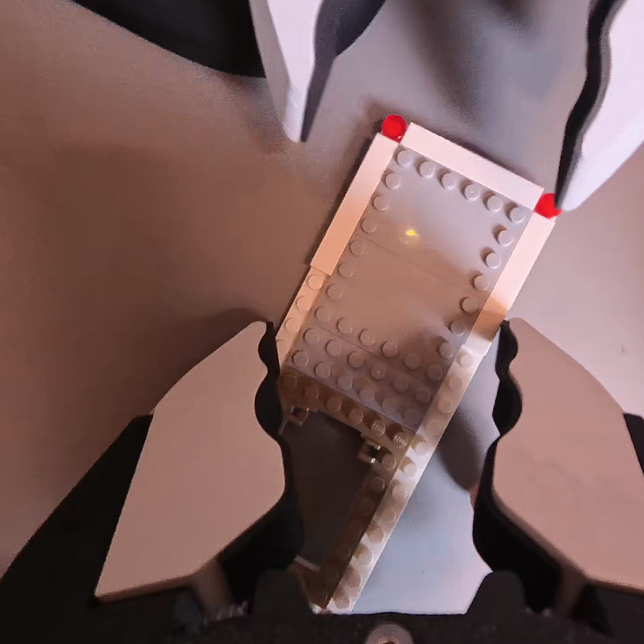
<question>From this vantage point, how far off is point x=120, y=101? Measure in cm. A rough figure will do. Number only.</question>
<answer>16</answer>
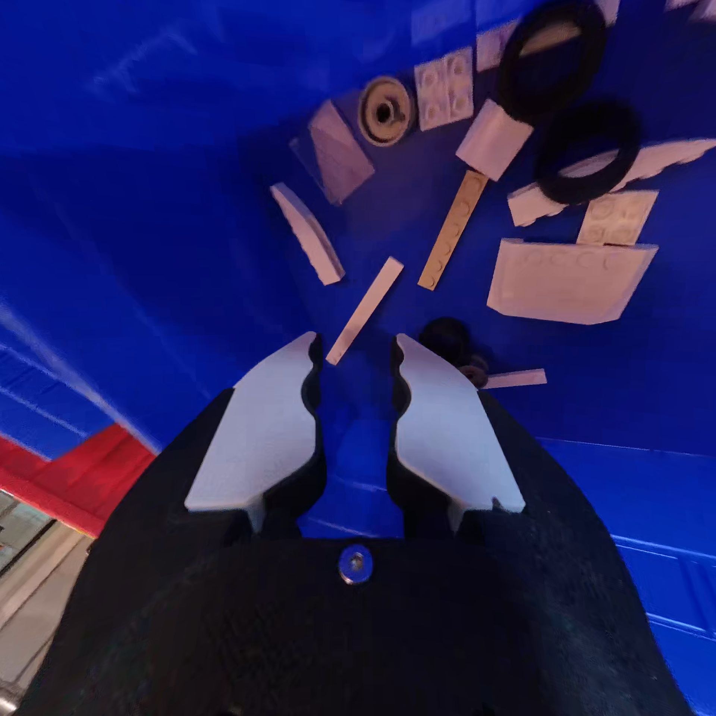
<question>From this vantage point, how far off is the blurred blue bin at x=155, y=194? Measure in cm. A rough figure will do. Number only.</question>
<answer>10</answer>
